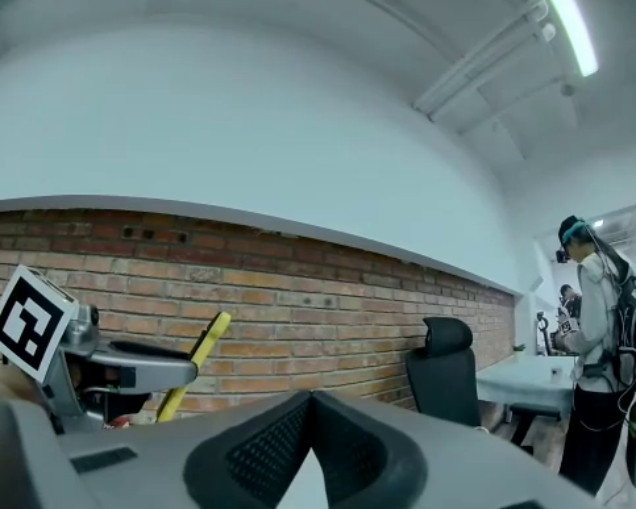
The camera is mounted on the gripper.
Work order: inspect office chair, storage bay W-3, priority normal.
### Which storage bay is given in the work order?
Bay W-3

### How far away from the viewer does pixel (337, 222) sit? Give it in meters. Roughly is fine. Use a full sentence.
Seen from the camera, pixel (337, 222) lies at a depth of 0.67 m.

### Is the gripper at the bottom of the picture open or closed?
The gripper looks nearly closed, with its dark finger pads meeting at the top.

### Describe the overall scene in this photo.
The photo shows an indoor room with a brick lower wall, a plain pale upper wall and a white ceiling. A dark office chair stands by a table on the right, near a person wearing headgear and a backpack-like rig with cables. On the left, a gripper device with a black-and-white square marker is next to a yellow and black object.

### The black chair at (444, 370) vs pixel (217, 371): is the first one nearer the camera? Yes or no?
no

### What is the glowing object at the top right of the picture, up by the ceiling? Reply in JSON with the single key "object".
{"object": "ceiling light"}

